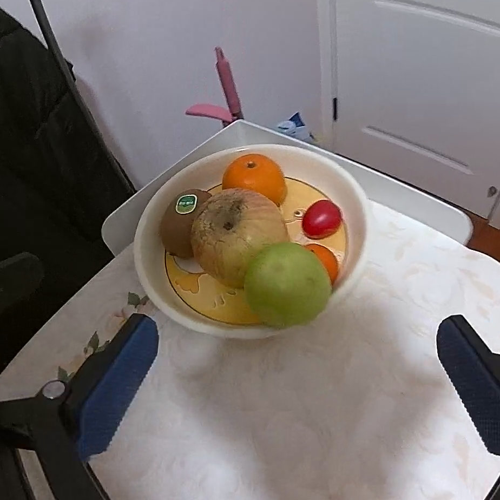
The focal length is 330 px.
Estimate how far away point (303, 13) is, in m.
0.98
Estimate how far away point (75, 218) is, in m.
0.46
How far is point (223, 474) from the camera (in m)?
0.17
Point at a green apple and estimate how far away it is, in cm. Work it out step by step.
Pixel: (289, 288)
Edge pixels: (276, 243), (297, 324)
Size in the image = √((297 − 276)² + (324 − 243)²) = 84 px
Physical size ≈ 4.8 cm
Distance from the camera = focal length × physical size ÷ size in the image = 330 × 4.8 ÷ 84 = 18.9 cm
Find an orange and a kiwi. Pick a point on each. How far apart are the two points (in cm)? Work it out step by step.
Orange: pixel (253, 171), depth ≈ 28.1 cm
Kiwi: pixel (175, 229), depth ≈ 25.8 cm
Difference across the image ≈ 8.0 cm
Depth difference = 28.1 − 25.8 = 2.3 cm
Straight-line distance = √(difference across the image² + depth difference²) = √(8.0² + 2.3²) = 8.3 cm
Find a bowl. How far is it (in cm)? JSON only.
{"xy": [310, 173], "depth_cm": 31.6}
